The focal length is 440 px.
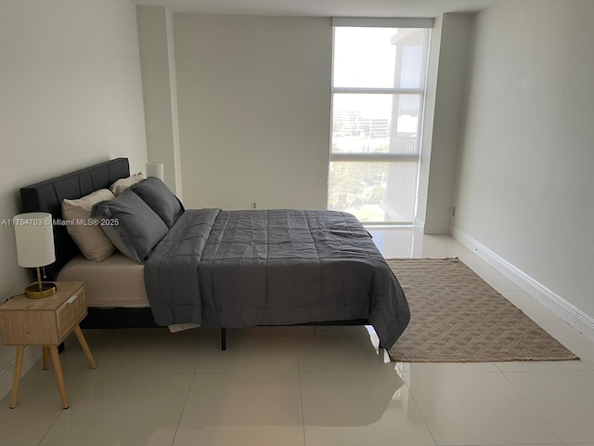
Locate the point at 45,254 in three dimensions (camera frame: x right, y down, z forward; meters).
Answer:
(-1.27, 0.16, 2.21)

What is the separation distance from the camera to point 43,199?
2494mm

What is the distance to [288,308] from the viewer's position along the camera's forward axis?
2713mm

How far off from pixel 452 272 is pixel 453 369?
5.36 feet

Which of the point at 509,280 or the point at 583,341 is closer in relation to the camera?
the point at 583,341

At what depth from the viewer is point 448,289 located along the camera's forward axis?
12.3ft

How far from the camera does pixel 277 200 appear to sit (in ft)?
18.2

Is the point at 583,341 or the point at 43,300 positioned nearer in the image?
the point at 43,300

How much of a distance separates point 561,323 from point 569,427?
4.08 feet

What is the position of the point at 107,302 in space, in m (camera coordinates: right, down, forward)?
(-1.15, 0.48, 2.67)

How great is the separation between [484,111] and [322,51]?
6.34ft

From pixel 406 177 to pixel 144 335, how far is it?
12.6 feet

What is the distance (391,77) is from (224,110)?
81.1 inches

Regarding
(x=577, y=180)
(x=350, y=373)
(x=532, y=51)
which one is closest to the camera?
(x=350, y=373)

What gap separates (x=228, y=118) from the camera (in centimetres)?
527

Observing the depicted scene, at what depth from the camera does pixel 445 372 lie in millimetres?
2611

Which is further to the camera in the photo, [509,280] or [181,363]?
[509,280]

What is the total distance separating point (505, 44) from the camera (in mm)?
4172

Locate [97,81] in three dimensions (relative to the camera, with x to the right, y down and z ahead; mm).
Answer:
(-1627, -1157, 3602)

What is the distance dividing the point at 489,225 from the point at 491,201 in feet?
0.81

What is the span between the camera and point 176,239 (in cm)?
311

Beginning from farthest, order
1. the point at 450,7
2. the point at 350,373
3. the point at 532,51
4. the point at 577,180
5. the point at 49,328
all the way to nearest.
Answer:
the point at 450,7, the point at 532,51, the point at 577,180, the point at 350,373, the point at 49,328

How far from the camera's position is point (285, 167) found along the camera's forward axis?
215 inches
